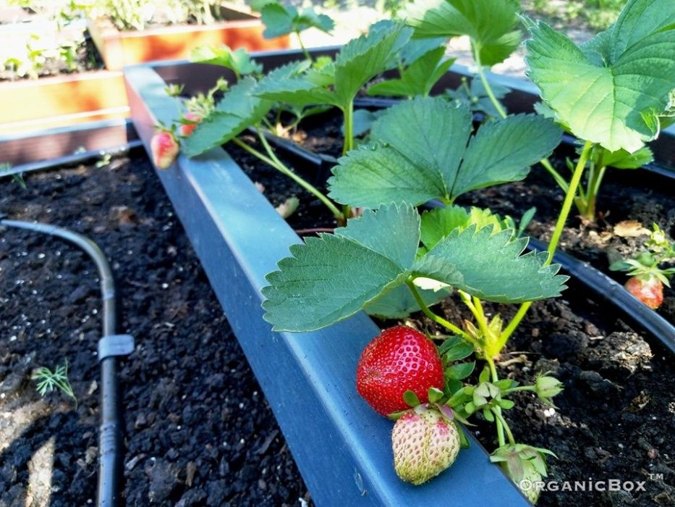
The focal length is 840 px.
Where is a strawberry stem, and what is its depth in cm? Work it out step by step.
Position in the image: (553, 237)
Edge pixels: (503, 346), (591, 143)
Size in pixels = √((591 − 503)² + (346 − 143)²) = 221 px
Actual size ≈ 10.0 cm
Distance = focal length × actual size / size in pixels = 840 × 10.0 / 221 = 38.0 cm
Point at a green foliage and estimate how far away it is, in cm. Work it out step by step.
Position in the image: (397, 263)
Edge pixels: (267, 278), (558, 267)
Size in pixels = √((558 − 267)² + (278 − 267)²) = 291 px
Actual size ≈ 11.0 cm
Distance = focal length × actual size / size in pixels = 840 × 11.0 / 291 = 31.8 cm
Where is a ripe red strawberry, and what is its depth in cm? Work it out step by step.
Position in the image: (398, 369)
Edge pixels: (362, 396), (432, 342)
Size in pixels = √((432 − 362)² + (396 − 342)²) = 88 px
Actual size ≈ 3.4 cm
Distance = focal length × actual size / size in pixels = 840 × 3.4 / 88 = 32.5 cm
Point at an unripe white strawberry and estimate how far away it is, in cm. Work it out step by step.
Position in the image: (423, 445)
Edge pixels: (411, 482), (435, 409)
Size in pixels = √((435 − 411)² + (482 − 409)²) = 77 px
Actual size ≈ 2.7 cm
Distance = focal length × actual size / size in pixels = 840 × 2.7 / 77 = 29.5 cm
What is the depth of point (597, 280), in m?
0.449
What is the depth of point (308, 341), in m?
0.377
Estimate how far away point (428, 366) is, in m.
0.323
